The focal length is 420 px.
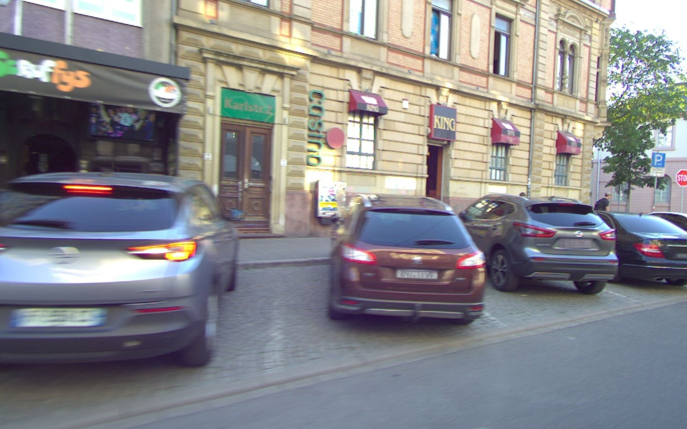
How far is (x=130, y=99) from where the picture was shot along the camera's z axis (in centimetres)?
750

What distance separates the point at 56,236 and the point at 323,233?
32.4 ft

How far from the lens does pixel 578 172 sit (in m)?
19.7

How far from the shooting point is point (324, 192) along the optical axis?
12.1 meters

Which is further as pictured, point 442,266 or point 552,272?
point 552,272

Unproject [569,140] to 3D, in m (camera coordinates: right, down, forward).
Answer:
(10.12, -3.18, 18.62)

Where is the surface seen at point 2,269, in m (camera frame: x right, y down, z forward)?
(-2.20, 0.34, 2.68)

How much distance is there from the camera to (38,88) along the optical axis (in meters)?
6.78

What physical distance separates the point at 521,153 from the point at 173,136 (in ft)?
46.3

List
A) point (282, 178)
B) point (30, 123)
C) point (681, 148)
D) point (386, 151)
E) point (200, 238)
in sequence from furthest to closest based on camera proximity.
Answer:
1. point (681, 148)
2. point (386, 151)
3. point (282, 178)
4. point (30, 123)
5. point (200, 238)

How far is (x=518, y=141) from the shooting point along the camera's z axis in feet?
57.0

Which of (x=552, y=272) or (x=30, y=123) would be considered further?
(x=30, y=123)

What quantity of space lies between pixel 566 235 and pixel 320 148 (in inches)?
296

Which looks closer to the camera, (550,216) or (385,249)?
(385,249)

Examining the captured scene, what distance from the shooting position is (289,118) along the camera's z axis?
11.6 m

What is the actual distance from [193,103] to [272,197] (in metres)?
3.08

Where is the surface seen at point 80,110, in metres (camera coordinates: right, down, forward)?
(-5.67, -2.15, 8.95)

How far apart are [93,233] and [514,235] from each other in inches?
233

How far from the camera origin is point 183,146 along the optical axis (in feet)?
33.2

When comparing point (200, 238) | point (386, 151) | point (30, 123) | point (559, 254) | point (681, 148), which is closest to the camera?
point (200, 238)

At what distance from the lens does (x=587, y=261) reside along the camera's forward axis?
6.44 meters

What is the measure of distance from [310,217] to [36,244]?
9.60 m

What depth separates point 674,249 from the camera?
7.71 m
